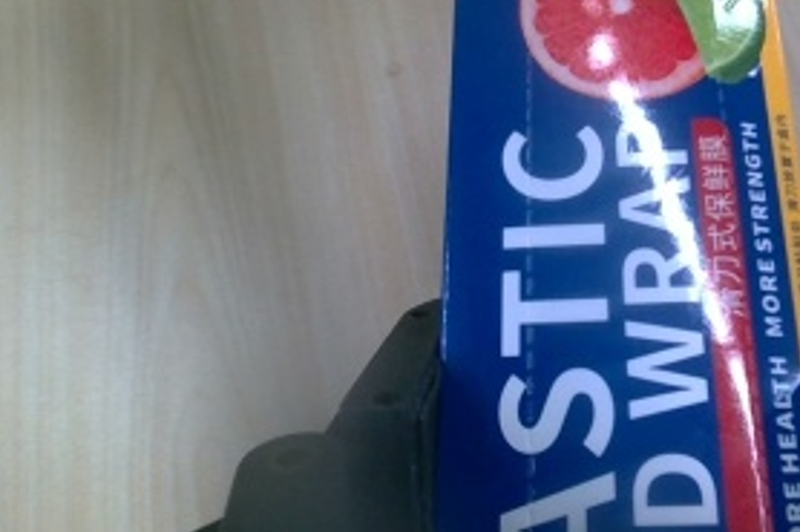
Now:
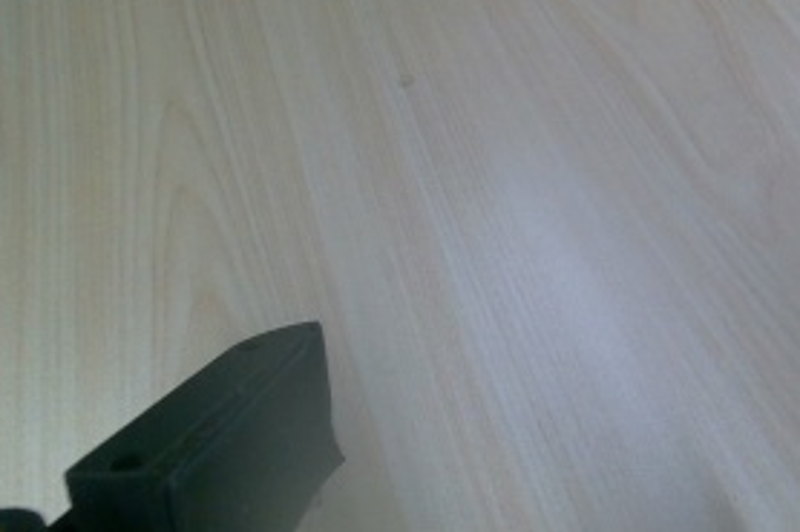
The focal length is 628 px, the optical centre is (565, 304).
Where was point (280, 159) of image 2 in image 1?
[264, 145]
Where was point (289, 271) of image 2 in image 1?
[264, 265]
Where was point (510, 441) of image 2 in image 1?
hidden
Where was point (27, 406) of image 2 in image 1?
[24, 371]
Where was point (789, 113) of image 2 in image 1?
hidden
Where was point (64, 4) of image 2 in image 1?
out of view
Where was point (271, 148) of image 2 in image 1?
[256, 132]
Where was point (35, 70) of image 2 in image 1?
[32, 20]
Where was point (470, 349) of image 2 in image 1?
hidden
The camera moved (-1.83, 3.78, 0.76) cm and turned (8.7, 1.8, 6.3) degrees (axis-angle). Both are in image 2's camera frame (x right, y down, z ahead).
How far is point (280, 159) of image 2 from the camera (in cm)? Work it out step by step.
In image 1: (264, 145)
Lens distortion: small
Without the rotation = (264, 145) rotated by (-8.7, -1.8, -6.3) degrees = (236, 276)
Disparity in y = 276 - 159 = 117 px
Pixels from centre = 276 - 304 = -28 px
Depth = (focal length · move down - pixels from centre · move ahead) / disparity = (628 · 3.78 - (-28) · 0.76) / 117 = (2373.84 - (-21.28)) / 117 = 2395.12 / 117 = 20.5 cm
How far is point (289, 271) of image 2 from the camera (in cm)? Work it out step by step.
In image 1: (264, 265)
Lens distortion: small
Without the rotation = (264, 265) rotated by (-8.7, -1.8, -6.3) degrees = (240, 396)
Disparity in y = 396 - 271 = 125 px
Pixels from centre = 396 - 304 = 92 px
Depth = (focal length · move down - pixels from centre · move ahead) / disparity = (628 · 3.78 - 92 · 0.76) / 125 = (2373.84 - 69.92) / 125 = 2303.92 / 125 = 18.4 cm
